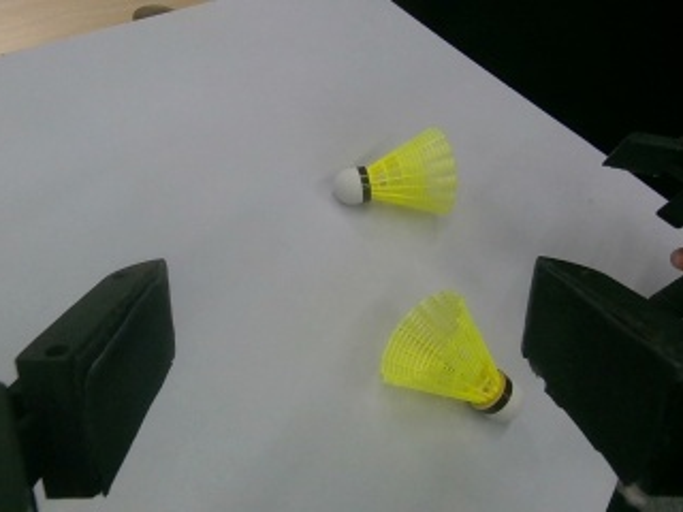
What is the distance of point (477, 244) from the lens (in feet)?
1.21

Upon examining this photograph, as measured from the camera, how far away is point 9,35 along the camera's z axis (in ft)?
1.19

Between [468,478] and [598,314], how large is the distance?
8.63 inches

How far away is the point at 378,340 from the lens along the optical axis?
296mm

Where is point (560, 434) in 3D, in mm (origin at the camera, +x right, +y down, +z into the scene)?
(136, 112, 301)

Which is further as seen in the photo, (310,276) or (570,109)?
(570,109)

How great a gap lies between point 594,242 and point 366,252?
8.46 inches

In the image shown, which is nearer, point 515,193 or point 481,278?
point 481,278

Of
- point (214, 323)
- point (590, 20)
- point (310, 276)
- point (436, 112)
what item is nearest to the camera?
point (214, 323)

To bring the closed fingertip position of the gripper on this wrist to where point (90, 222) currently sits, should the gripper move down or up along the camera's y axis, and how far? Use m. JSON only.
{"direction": "up", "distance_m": 0.028}

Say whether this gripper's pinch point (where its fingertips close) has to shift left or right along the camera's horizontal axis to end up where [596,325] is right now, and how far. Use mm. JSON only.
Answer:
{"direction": "right", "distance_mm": 42}

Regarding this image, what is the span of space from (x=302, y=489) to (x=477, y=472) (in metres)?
0.10

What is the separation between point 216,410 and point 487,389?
15.2 centimetres

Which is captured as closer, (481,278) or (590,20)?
(481,278)

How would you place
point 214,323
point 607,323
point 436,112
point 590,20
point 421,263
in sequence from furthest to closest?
point 590,20
point 436,112
point 421,263
point 214,323
point 607,323

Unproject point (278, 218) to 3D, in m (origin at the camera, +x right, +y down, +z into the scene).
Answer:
(-0.045, -0.026, 0.322)

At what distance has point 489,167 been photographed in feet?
1.40

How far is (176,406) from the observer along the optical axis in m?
0.23

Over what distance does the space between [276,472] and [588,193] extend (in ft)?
1.24

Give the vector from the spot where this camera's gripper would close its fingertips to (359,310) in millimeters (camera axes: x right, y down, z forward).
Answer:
(11, 28, 189)

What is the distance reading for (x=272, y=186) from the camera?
336mm

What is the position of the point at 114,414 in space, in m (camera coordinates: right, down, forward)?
(-0.035, 0.025, 0.069)

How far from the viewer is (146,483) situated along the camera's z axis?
21.2cm

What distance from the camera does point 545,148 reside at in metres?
0.47

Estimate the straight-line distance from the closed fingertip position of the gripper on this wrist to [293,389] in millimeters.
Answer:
163

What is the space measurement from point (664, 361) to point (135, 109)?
35.5 cm

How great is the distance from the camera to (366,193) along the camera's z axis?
33.5cm
